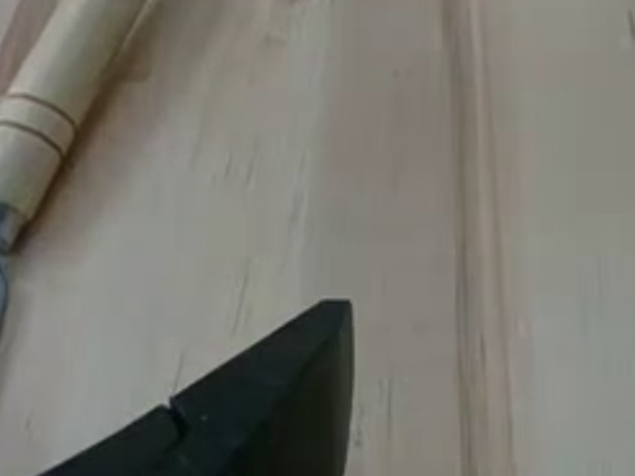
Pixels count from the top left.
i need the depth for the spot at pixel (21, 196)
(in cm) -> 18.7 centimetres
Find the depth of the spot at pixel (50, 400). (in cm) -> 17.0 centimetres
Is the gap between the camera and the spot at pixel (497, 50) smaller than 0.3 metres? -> yes
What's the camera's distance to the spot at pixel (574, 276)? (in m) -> 0.152 metres
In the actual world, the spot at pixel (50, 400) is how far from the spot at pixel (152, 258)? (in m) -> 0.033 metres
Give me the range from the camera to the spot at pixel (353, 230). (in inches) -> 6.7 inches
